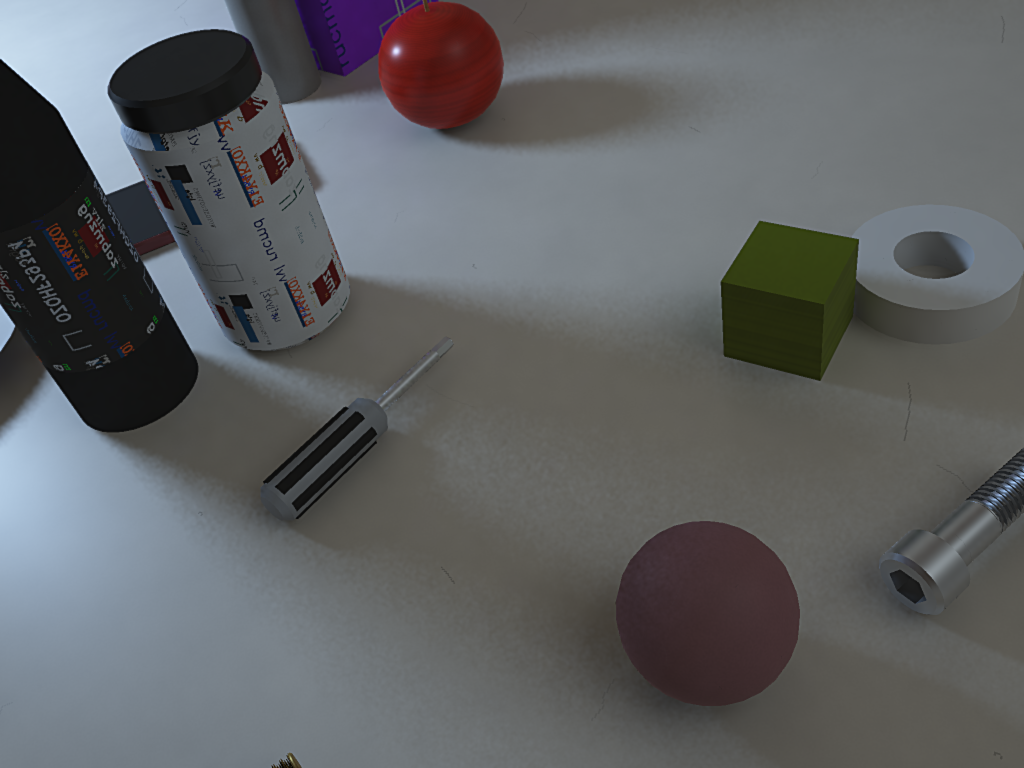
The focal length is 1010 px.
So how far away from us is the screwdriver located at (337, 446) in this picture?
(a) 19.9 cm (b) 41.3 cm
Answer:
b
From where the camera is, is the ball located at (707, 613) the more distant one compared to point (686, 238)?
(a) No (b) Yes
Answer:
a
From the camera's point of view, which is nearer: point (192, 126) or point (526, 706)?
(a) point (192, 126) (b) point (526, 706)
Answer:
b
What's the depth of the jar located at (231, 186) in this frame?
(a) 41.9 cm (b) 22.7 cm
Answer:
a
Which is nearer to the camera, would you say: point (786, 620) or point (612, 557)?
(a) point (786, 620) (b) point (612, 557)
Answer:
a
